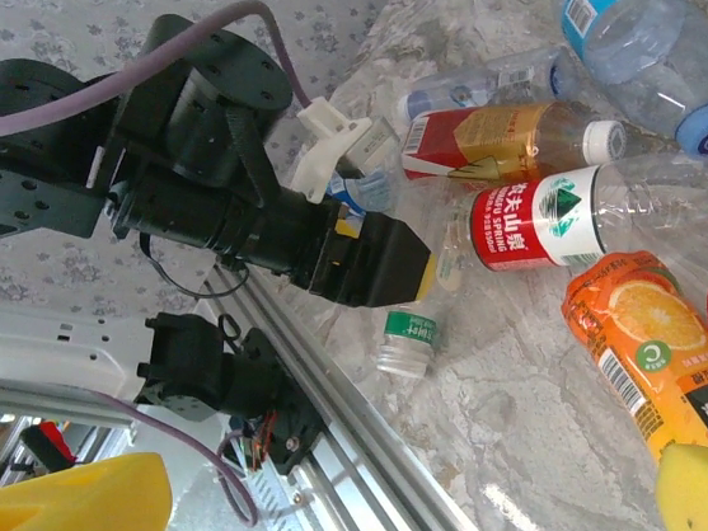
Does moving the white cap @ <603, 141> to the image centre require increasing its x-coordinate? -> no
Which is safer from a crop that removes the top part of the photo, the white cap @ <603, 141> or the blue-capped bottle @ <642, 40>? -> the white cap
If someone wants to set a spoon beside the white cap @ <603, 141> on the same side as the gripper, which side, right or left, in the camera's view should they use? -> left
